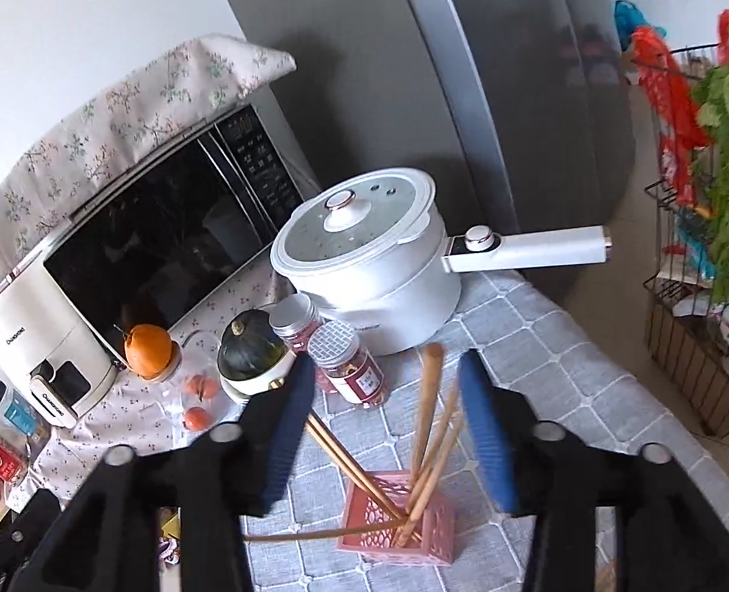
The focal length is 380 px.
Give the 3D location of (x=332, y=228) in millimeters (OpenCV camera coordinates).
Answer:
(-41, -85, 475)

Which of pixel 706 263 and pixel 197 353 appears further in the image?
pixel 197 353

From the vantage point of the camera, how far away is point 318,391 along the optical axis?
0.53 m

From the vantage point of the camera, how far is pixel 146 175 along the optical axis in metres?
0.49

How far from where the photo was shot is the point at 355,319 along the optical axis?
1.499ft

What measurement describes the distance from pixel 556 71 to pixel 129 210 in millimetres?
789

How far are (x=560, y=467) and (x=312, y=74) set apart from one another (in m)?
0.80

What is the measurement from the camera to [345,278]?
418 mm

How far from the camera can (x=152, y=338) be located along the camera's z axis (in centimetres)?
48.1

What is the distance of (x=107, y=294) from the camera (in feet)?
1.68

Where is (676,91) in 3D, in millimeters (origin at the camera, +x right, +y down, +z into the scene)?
(344, -221, 260)

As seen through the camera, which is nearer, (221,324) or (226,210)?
(226,210)

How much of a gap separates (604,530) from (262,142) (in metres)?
0.71

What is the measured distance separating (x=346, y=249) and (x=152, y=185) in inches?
13.60

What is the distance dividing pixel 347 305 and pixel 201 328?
33.9 cm

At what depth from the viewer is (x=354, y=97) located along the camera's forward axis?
64.0 centimetres

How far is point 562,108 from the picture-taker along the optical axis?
0.58 m

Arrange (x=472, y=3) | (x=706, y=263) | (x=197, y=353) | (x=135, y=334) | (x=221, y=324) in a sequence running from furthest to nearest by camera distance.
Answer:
(x=221, y=324) → (x=197, y=353) → (x=135, y=334) → (x=472, y=3) → (x=706, y=263)

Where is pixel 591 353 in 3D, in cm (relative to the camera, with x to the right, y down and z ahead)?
(26.4, 7.3, 38.0)

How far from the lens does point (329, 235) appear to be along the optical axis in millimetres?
469

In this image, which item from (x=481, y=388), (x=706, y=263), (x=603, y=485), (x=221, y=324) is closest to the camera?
(x=603, y=485)

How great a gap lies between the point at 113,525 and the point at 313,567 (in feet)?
1.25
